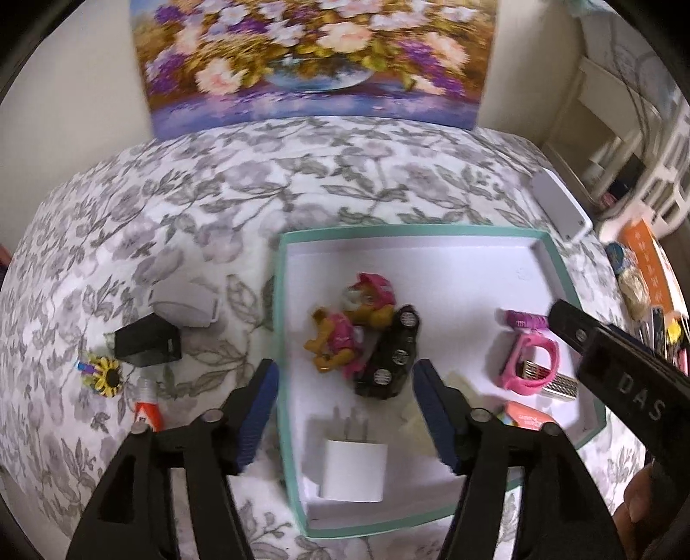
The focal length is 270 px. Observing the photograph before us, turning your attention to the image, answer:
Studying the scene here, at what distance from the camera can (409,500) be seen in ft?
0.488

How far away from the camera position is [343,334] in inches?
7.01

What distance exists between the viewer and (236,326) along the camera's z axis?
20.7cm

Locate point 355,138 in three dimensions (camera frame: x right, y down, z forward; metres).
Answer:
(0.016, -0.219, 0.323)

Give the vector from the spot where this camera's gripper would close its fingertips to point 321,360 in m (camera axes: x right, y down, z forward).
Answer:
(-0.015, 0.008, 0.042)

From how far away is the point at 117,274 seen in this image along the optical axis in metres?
0.223

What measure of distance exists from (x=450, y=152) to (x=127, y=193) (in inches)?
19.67

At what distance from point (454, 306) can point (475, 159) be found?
0.878 ft

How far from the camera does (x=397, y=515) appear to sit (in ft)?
0.461

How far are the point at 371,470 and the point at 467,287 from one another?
17.6 cm

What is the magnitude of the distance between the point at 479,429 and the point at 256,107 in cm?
47.9

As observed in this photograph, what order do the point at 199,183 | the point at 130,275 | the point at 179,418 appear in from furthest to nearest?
1. the point at 199,183
2. the point at 130,275
3. the point at 179,418

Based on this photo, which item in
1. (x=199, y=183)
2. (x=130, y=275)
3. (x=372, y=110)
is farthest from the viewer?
(x=372, y=110)

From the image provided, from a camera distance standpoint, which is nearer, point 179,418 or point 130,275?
point 179,418

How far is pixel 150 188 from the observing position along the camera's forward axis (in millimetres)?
285

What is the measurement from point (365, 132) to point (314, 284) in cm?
26.6

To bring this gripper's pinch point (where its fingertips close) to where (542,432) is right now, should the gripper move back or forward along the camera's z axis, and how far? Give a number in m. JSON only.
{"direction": "back", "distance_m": 0.070}

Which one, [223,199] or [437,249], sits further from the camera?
[223,199]

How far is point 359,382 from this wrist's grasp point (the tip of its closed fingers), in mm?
44

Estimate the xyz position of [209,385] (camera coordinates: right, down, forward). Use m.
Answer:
(-0.107, 0.072, 0.184)

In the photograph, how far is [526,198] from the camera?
0.986 feet

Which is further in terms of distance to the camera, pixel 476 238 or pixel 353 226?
pixel 476 238

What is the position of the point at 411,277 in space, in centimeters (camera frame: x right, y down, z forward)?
(6.0, -1.6, 22.9)

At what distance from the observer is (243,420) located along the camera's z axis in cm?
7.5

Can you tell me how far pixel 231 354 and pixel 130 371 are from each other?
11.1cm

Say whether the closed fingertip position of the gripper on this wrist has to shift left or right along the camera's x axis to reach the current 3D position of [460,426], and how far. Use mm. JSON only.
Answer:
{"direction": "right", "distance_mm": 37}

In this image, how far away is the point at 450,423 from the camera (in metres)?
0.073
